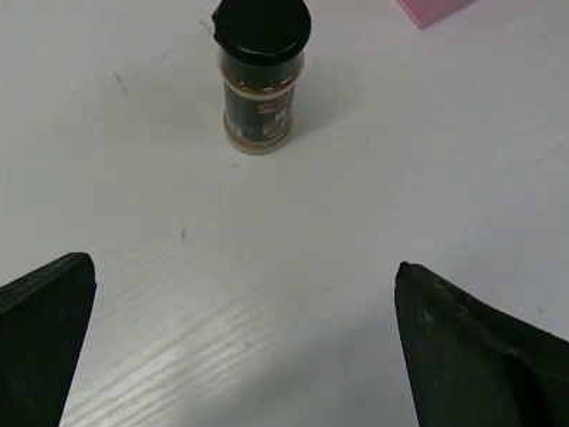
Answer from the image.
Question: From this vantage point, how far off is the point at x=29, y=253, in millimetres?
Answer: Roughly 297 mm

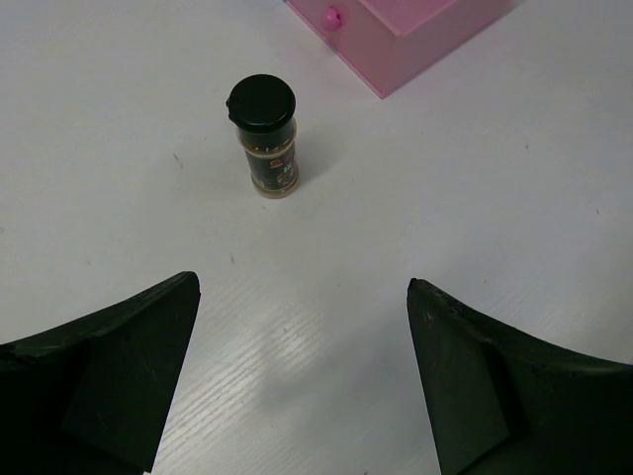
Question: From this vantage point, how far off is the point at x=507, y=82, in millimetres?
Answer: Roughly 360 mm

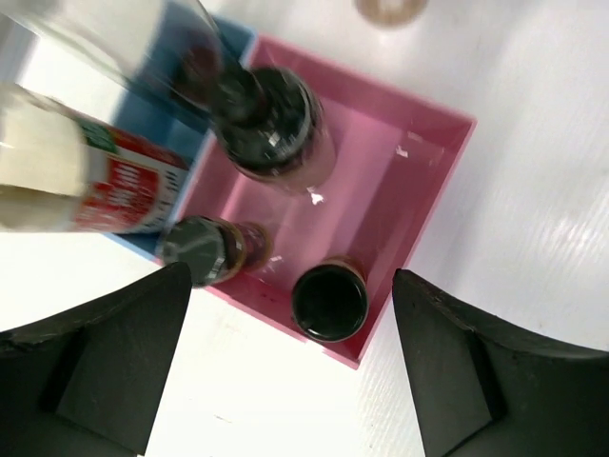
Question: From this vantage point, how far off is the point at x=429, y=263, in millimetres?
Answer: Roughly 291 mm

